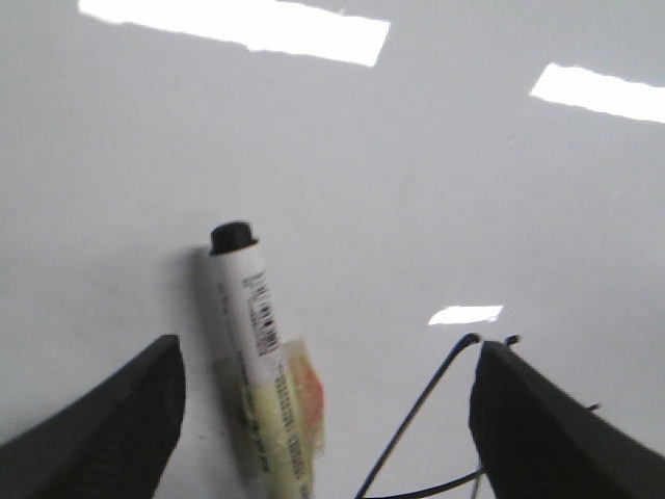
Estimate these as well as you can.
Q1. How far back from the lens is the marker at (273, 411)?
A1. 0.167m

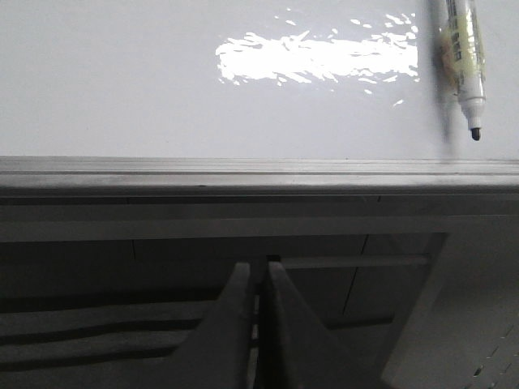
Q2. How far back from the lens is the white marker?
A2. 0.254m

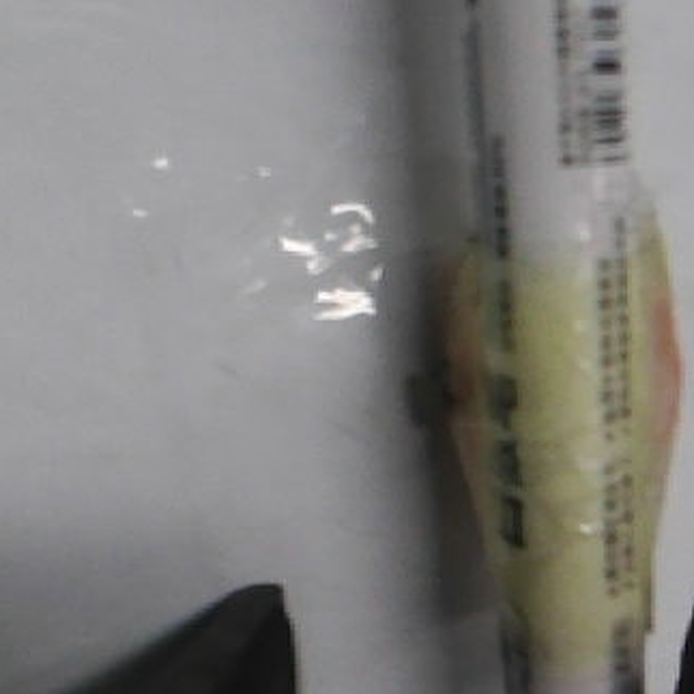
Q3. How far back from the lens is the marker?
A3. 0.101m

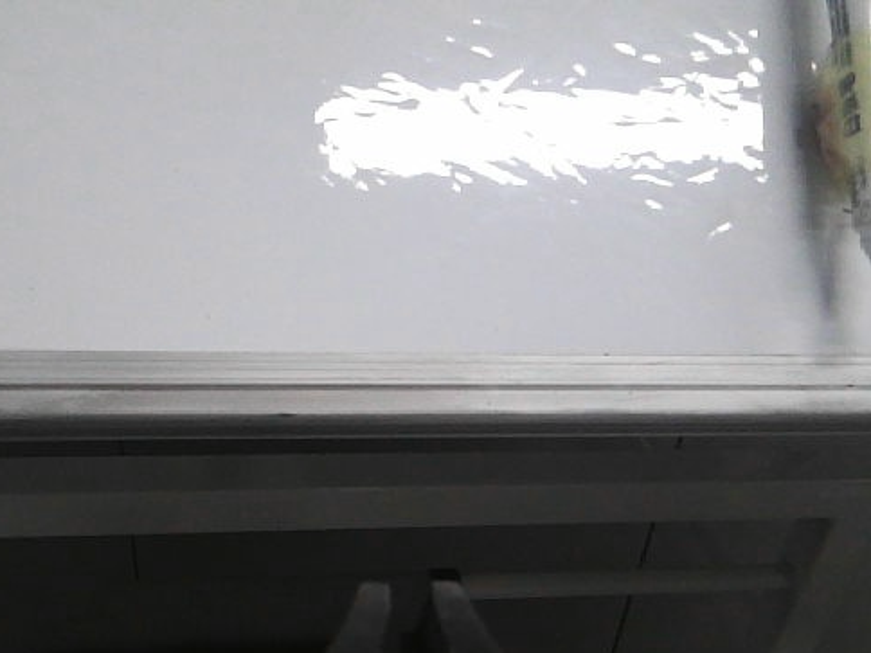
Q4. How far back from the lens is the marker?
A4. 0.254m

